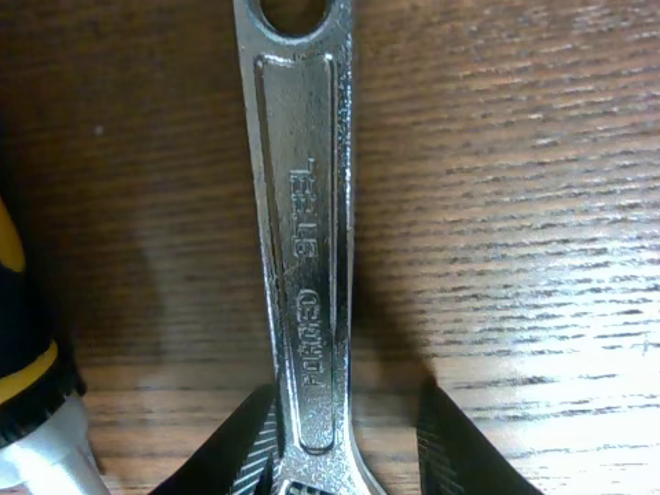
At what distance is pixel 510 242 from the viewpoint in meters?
0.080

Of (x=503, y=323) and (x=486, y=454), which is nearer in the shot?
(x=486, y=454)

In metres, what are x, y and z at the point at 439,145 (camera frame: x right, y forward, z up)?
(0.019, 0.075, 0.018)

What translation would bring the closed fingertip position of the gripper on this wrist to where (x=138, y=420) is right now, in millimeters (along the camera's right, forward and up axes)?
(-49, 12, -6)

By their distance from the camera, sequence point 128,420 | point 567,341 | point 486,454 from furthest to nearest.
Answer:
1. point 128,420
2. point 567,341
3. point 486,454

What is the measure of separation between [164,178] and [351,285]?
0.040 m

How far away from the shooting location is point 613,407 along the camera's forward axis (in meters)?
0.091

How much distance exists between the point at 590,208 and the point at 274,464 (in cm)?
7.8

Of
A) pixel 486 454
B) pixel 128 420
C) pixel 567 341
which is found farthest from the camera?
pixel 128 420

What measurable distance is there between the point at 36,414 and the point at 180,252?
1.64 inches

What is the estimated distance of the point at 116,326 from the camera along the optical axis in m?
0.098

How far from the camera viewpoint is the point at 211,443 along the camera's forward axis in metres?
0.068

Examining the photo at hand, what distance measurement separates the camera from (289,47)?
7.1 centimetres

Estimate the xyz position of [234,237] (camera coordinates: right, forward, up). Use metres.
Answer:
(-0.018, 0.086, 0.002)

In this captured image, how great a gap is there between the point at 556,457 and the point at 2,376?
11.3 centimetres

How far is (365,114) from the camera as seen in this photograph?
0.075m

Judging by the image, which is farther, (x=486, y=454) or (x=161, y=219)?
(x=161, y=219)

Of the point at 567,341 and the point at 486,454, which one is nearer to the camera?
the point at 486,454

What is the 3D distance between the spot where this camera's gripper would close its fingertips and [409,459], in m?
0.022

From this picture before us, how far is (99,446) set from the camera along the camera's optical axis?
11.2cm

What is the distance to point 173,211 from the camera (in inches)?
3.38

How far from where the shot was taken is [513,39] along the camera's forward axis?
6.8cm

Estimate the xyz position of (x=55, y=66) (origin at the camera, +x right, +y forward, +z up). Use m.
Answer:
(-0.047, 0.078, 0.031)

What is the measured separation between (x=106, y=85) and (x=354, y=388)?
0.075 m

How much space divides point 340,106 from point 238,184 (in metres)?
0.023

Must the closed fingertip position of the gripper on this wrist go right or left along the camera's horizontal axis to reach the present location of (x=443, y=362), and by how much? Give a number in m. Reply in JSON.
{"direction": "right", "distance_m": 0.020}
